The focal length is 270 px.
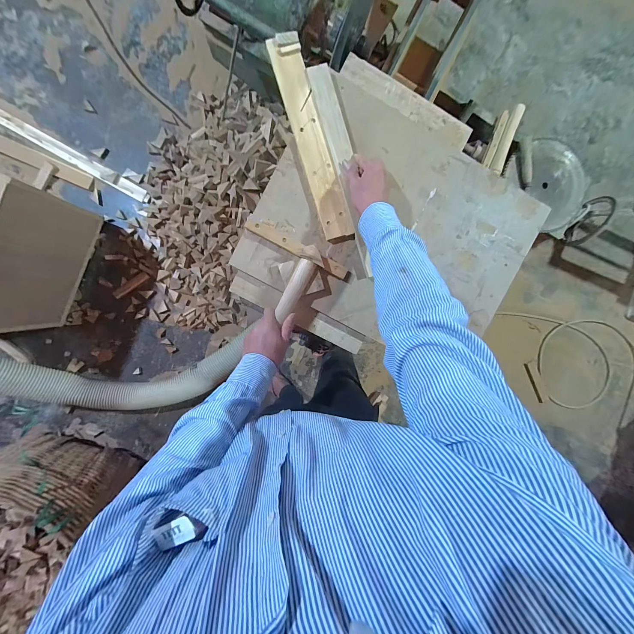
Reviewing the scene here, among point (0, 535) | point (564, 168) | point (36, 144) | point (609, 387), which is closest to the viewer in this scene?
point (0, 535)

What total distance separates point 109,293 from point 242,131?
1.023m

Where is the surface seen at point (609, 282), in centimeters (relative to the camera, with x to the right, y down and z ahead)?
(177.8, -21.2, 163.9)

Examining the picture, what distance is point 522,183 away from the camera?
1034 mm

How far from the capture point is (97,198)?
4.432 feet

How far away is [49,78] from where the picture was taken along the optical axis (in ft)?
4.406

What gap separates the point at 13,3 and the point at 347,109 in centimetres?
197.6

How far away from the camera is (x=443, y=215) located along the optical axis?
24.93 inches

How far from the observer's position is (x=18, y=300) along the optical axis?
1.055 meters

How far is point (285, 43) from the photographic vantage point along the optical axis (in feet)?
1.844

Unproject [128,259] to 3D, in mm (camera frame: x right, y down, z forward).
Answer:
(-957, -290, 1369)

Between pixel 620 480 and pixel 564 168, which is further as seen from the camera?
pixel 620 480

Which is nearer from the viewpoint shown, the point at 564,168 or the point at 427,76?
the point at 427,76

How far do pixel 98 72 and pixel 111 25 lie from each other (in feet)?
0.786

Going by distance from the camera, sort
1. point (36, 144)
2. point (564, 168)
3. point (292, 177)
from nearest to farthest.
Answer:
point (292, 177), point (564, 168), point (36, 144)

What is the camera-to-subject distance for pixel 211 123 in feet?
4.363

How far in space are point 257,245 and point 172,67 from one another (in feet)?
4.775

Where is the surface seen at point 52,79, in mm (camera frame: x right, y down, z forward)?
(-1320, -1183, 1345)

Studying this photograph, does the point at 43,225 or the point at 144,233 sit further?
the point at 144,233

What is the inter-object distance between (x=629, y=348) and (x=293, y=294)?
2.324 metres

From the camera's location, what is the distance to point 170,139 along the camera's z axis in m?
1.357

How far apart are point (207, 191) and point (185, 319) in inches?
25.35

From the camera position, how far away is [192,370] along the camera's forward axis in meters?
1.380
